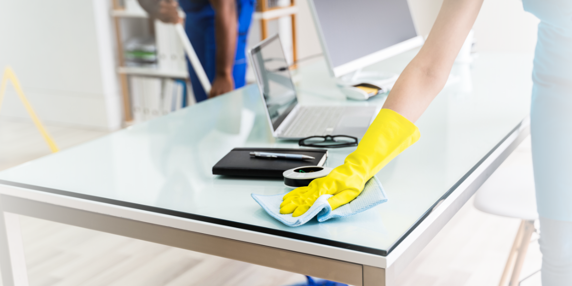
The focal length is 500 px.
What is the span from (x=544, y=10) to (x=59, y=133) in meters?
3.68

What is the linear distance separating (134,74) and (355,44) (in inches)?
105

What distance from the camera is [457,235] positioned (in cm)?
215

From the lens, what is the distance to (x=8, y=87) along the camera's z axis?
425cm

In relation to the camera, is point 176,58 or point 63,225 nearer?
point 63,225

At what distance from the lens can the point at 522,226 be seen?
1.46 metres

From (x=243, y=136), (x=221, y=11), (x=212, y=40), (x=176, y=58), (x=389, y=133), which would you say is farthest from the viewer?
(x=176, y=58)

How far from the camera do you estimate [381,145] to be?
907 millimetres

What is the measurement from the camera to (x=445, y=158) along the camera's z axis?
3.53 ft

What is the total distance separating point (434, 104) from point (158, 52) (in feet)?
8.73

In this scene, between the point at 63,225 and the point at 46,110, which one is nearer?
the point at 63,225

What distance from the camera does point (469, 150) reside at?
1.11 meters

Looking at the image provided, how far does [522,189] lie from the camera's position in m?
1.43

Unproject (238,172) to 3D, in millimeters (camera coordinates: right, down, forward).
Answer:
(-96, 59, 1005)

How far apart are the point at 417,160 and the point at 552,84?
321 mm

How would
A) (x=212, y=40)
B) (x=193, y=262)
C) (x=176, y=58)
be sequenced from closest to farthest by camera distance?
(x=193, y=262) → (x=212, y=40) → (x=176, y=58)

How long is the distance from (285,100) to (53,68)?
3.23 meters

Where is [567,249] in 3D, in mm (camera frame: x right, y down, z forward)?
(599, 226, 1066)

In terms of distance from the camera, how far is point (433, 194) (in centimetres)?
89

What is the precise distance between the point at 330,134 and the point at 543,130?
1.57 feet

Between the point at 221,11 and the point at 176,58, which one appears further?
the point at 176,58

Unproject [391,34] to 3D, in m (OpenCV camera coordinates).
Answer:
(0.39, -0.40, 1.87)

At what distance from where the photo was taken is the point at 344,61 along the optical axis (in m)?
1.67
